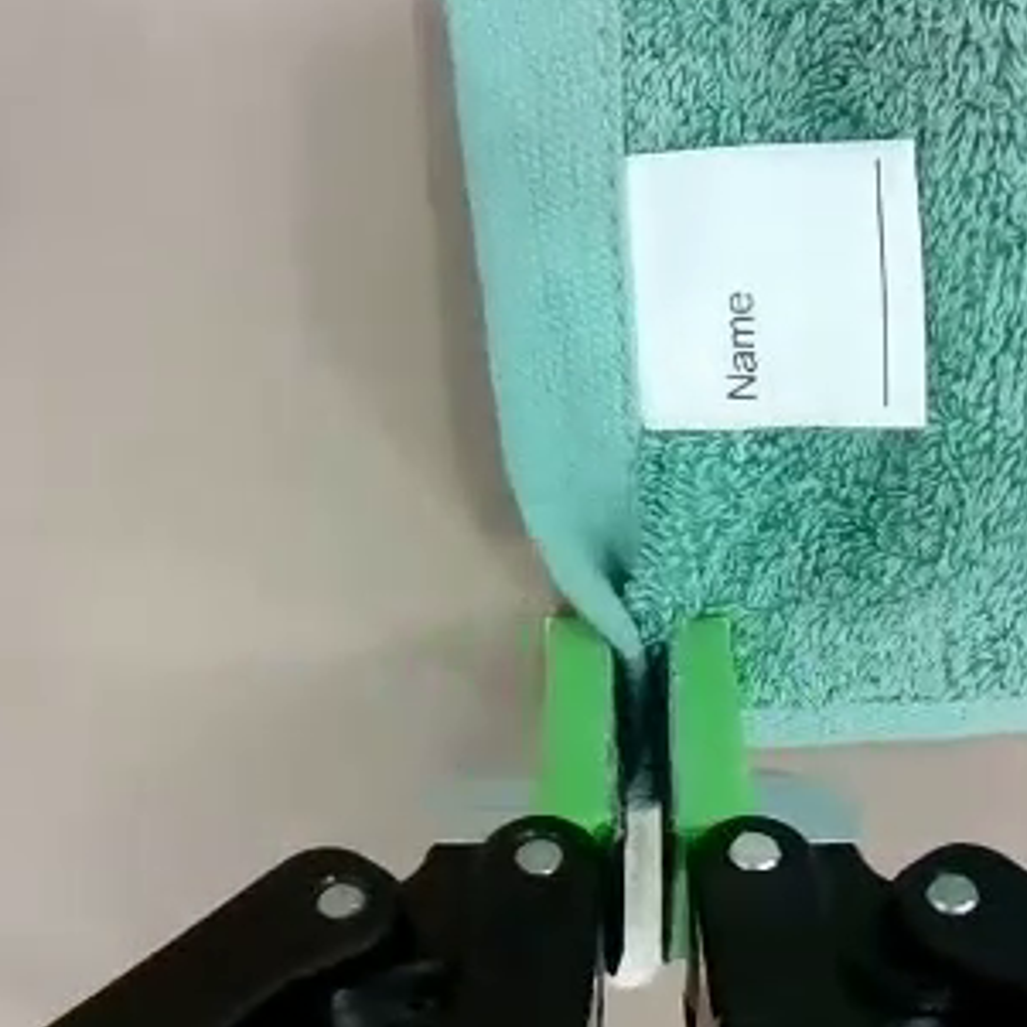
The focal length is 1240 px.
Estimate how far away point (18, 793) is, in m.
0.169
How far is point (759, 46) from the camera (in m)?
0.127
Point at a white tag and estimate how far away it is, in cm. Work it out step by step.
Pixel: (772, 284)
Endpoints: (632, 294), (921, 283)
Size in pixels = sqrt((921 - 632)^2 + (294 - 283)^2) = 289 px
Physical size: about 3.3 cm
Depth = focal length * physical size / size in pixels = 1240 * 3.3 / 289 = 14.2 cm
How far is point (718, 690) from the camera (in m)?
0.130
